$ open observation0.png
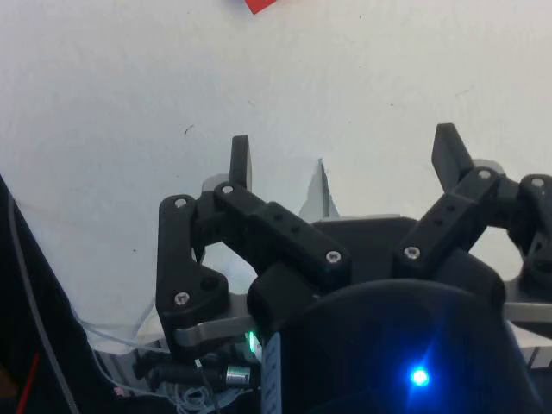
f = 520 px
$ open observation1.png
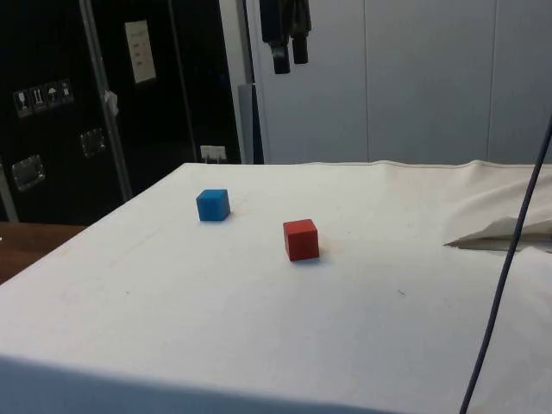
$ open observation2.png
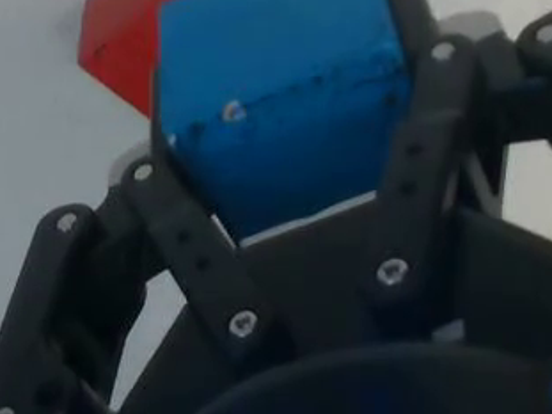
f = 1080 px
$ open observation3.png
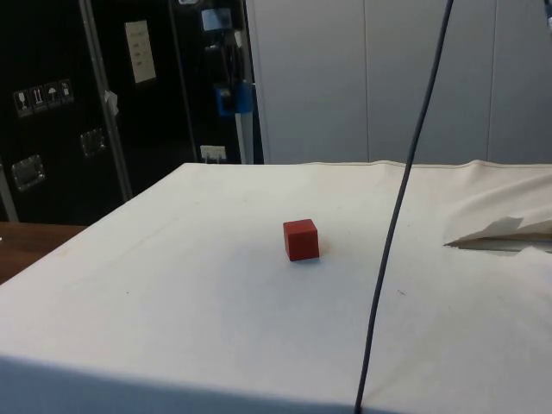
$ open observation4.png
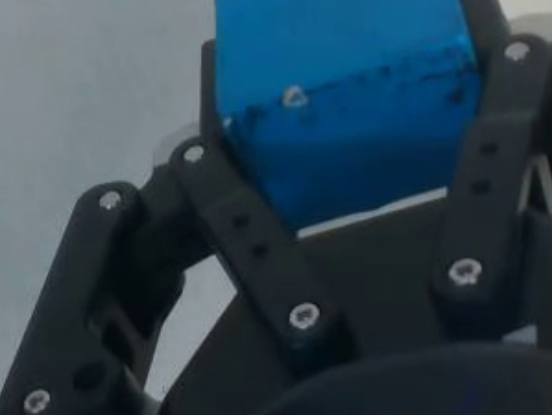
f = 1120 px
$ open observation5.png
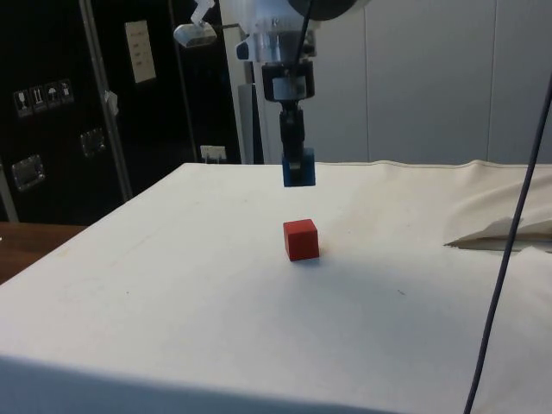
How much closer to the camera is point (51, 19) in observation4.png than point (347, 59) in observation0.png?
12.4 centimeters
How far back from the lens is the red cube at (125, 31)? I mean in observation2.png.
46.6 centimeters
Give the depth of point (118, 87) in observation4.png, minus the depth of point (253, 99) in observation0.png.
-13.1 centimeters
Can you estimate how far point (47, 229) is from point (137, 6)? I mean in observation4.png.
12.3 centimeters
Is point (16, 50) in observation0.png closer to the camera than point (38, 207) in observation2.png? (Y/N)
Y
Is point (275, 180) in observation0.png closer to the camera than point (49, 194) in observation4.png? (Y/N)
N
